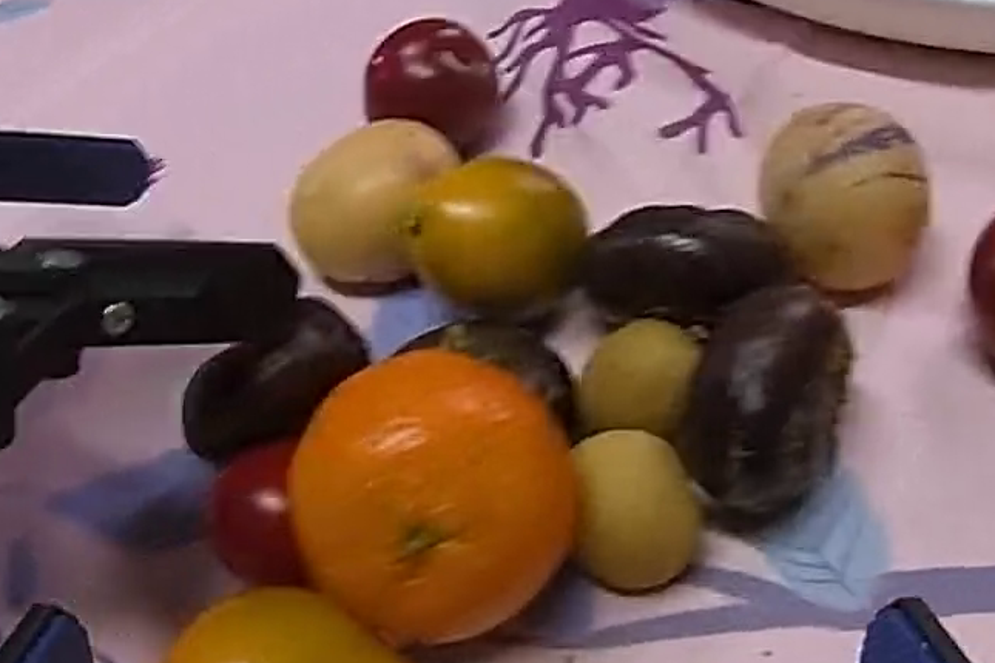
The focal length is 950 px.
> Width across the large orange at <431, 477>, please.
Close to 44 millimetres.
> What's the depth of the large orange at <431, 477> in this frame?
I'd estimate 136 millimetres.
